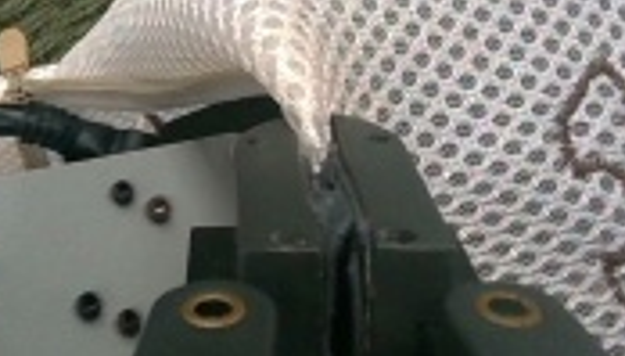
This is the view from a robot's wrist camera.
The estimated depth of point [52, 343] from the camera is 11.8 cm.
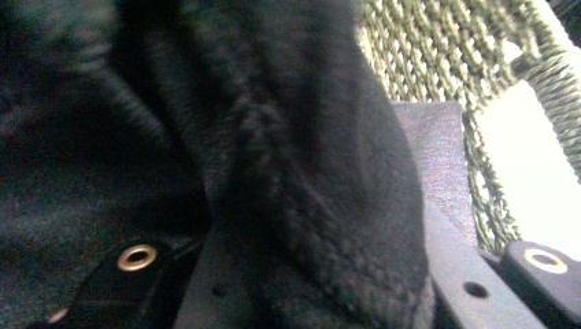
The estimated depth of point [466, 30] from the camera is 16.5 cm.
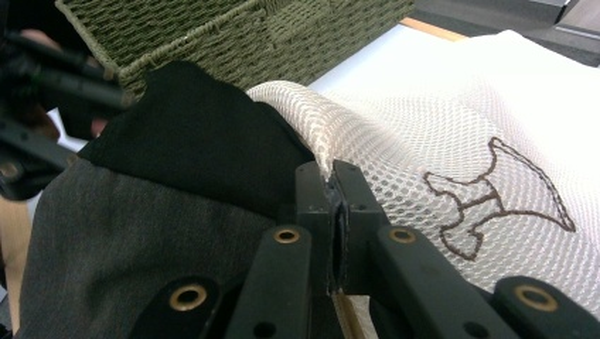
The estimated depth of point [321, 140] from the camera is 11.6 cm.
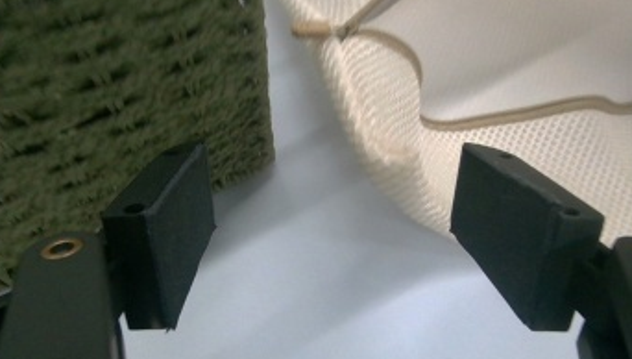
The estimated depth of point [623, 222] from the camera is 19.6 cm.
